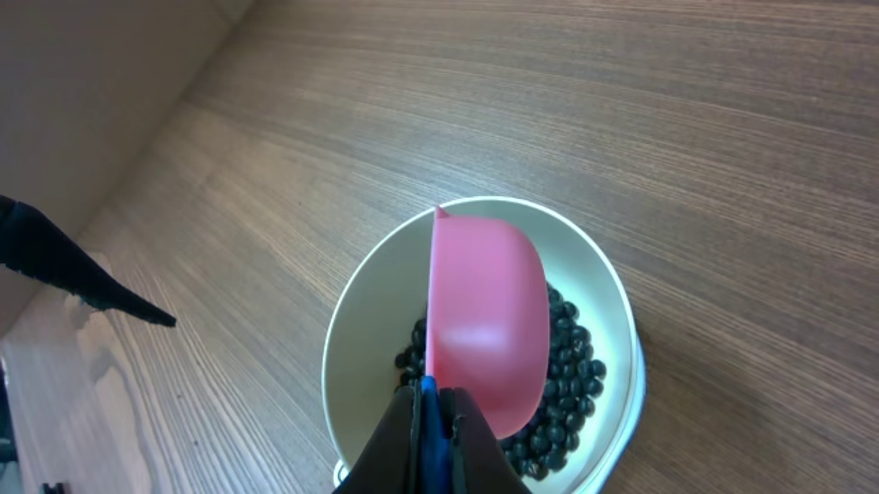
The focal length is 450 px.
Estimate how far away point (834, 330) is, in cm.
23.5
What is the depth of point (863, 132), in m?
0.266
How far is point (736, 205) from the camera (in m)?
0.282
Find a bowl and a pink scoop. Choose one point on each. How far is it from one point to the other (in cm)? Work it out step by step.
Bowl: pixel (379, 308), depth: about 29.0 cm
Pink scoop: pixel (486, 299), depth: about 12.3 cm
Difference in the image plane: about 5.6 cm
Depth difference = 29.0 - 12.3 = 16.7 cm
Straight-line distance = sqrt(difference in the image plane^2 + depth difference^2) = sqrt(5.6^2 + 16.7^2) = 17.6 cm
